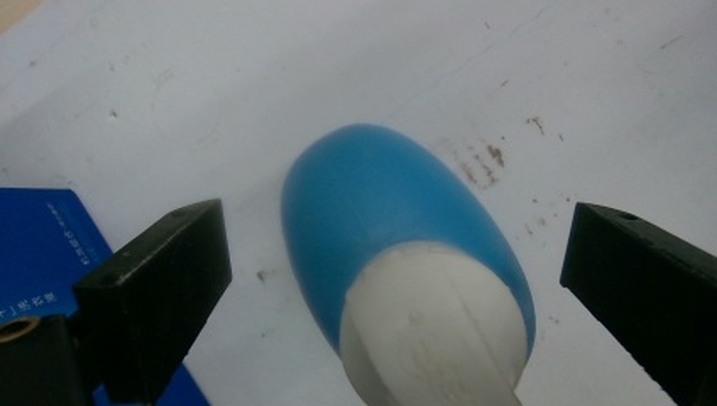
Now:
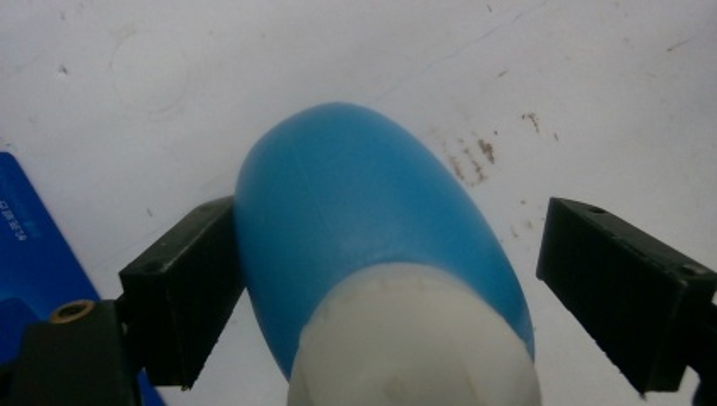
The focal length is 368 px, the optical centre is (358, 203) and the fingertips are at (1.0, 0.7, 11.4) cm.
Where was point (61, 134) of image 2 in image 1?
[113, 169]
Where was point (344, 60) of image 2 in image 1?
[357, 83]
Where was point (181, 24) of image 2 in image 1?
[212, 65]
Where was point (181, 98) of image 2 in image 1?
[215, 130]
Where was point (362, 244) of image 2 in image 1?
[386, 230]
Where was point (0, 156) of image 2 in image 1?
[64, 192]
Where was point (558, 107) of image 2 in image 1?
[561, 109]
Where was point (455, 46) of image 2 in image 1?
[458, 62]
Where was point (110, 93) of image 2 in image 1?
[153, 130]
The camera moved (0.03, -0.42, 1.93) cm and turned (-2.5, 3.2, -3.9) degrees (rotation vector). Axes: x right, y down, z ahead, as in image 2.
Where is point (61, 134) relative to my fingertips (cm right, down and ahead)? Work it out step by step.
Same point in image 1: (113, 169)
Lens distortion: small
Corrected for the turn = (113, 169) rotated by (2.5, -3.2, 3.9) degrees = (84, 133)
Disparity in x = 84 - 61 = 23 px
Pixels from centre = 84 - 358 = -274 px
Depth = (focal length * move right - pixels from centre * move ahead) / disparity = (368 * 0.03 - (-274) * 1.93) / 23 = (11.04 - (-528.82)) / 23 = 539.86 / 23 = 23.5 cm
Right of the camera ≈ -19.2 cm
Down from the camera ≈ -4.5 cm
Offset = (right, down, depth) - fingertips = (-19.2, -4.5, 23.5) - (1.0, 0.7, 11.4) = (-20.2, -5.2, 12.1) cm
Is that point where the fingertips would close? no
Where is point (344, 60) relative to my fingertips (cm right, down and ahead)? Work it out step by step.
Same point in image 1: (357, 83)
Lens distortion: small
Corrected for the turn = (357, 83) rotated by (2.5, -3.2, 3.9) degrees = (345, 64)
Disparity in y = 64 - 60 = 4 px, too small to triangulate
Depth by eye ≈ 22.4 cm
Right of the camera = (x - centre x) * depth / focal length = (344 - 358) * 22.4 / 368 = -0.9 cm
Down from the camera = (y - centre y) * depth / focal length = (60 - 203) * 22.4 / 368 = -8.7 cm
Offset = (right, down, depth) - fingertips = (-0.9, -8.7, 22.4) - (1.0, 0.7, 11.4) = (-1.9, -9.4, 11.0) cm
Is that point where the fingertips would close? no
